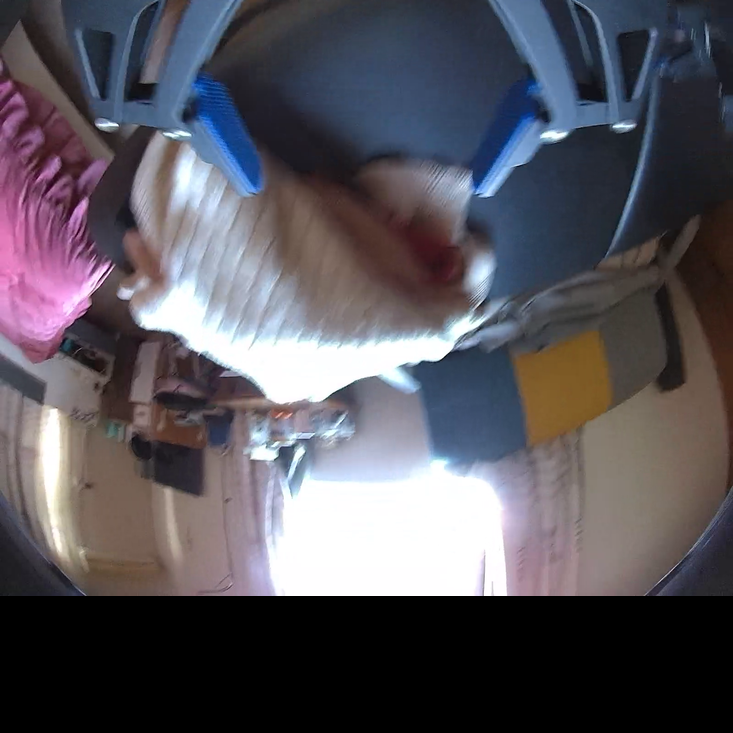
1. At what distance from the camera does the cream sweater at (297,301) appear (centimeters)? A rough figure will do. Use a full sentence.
Along the camera's viewing axis, the cream sweater at (297,301) is 23 centimetres out.
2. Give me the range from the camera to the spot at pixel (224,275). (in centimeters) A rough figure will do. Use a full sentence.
The spot at pixel (224,275) is at a depth of 21 centimetres.
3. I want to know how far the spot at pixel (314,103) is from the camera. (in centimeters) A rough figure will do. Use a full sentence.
By my estimate, the spot at pixel (314,103) is 22 centimetres from the camera.
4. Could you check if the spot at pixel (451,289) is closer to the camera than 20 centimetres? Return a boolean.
false
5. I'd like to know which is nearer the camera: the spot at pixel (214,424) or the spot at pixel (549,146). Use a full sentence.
In the depth comparison of the spot at pixel (214,424) and the spot at pixel (549,146), the closer one is the spot at pixel (549,146).
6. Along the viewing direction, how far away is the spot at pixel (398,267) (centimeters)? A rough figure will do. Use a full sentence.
From the lens, the spot at pixel (398,267) is about 32 centimetres away.
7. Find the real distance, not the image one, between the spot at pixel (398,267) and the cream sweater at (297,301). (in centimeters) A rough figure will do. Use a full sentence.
The spot at pixel (398,267) and the cream sweater at (297,301) are 13 centimetres apart.
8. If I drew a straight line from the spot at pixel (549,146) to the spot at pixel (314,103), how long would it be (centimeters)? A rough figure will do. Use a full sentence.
The real-world distance between the spot at pixel (549,146) and the spot at pixel (314,103) is approximately 28 centimetres.
